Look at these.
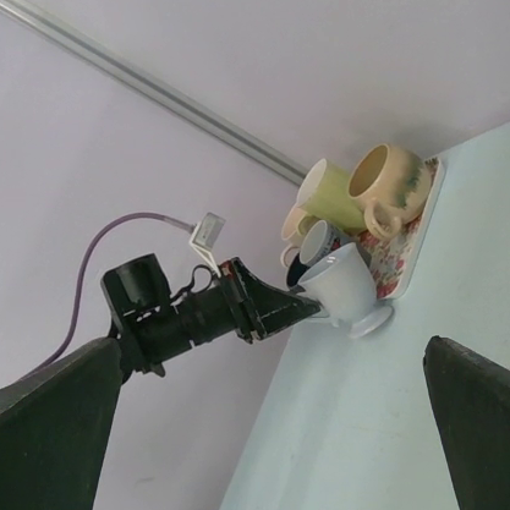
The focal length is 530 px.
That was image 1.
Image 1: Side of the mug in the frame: right.
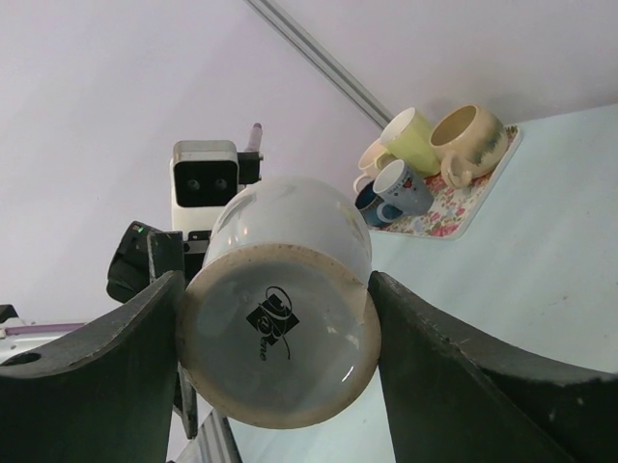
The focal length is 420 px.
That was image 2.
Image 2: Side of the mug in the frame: right.
